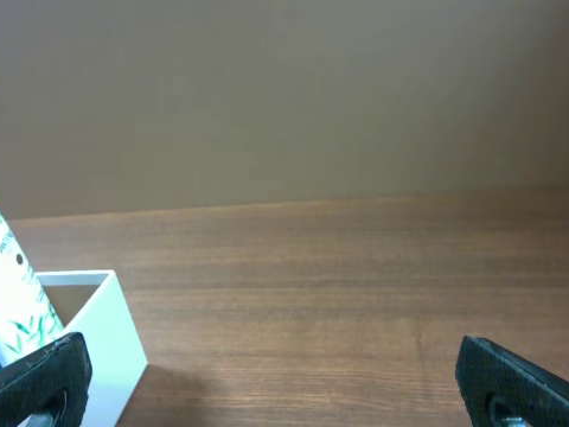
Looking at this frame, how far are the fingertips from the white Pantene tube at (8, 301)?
About 0.256 metres from the white Pantene tube.
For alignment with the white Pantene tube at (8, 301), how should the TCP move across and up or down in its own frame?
Move 0.191 metres to the left and 0.095 metres down.
